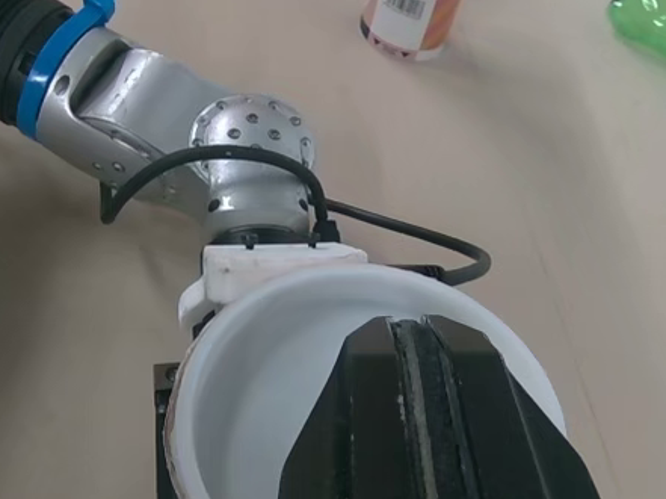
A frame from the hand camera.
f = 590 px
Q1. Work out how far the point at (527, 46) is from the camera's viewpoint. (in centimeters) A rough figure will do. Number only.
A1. 49

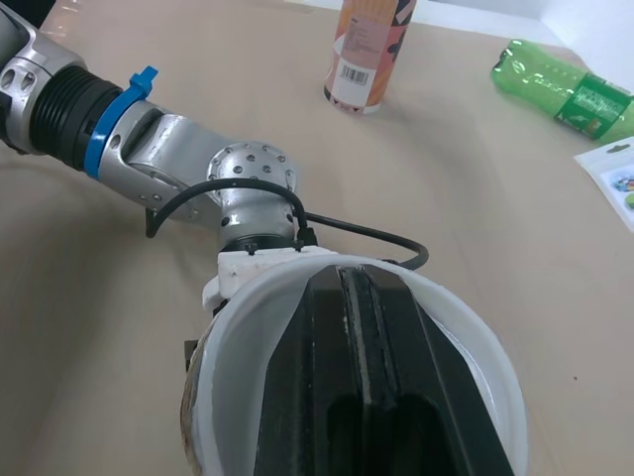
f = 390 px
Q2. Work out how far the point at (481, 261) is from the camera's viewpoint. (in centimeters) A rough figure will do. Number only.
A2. 33

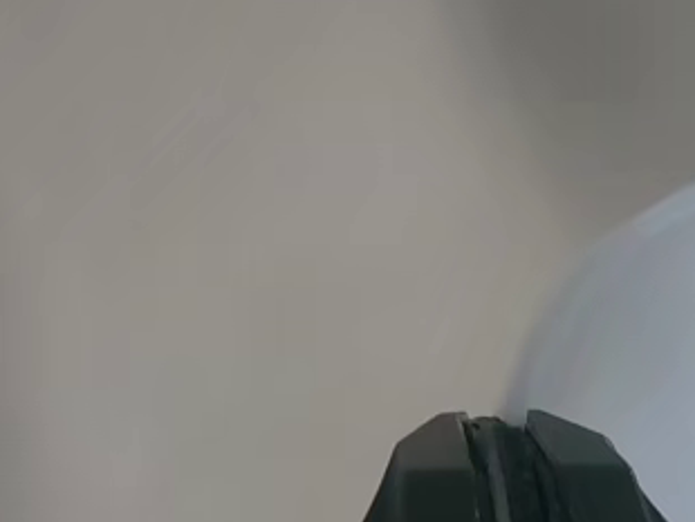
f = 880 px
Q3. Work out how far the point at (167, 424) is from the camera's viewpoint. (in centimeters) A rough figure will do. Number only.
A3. 15

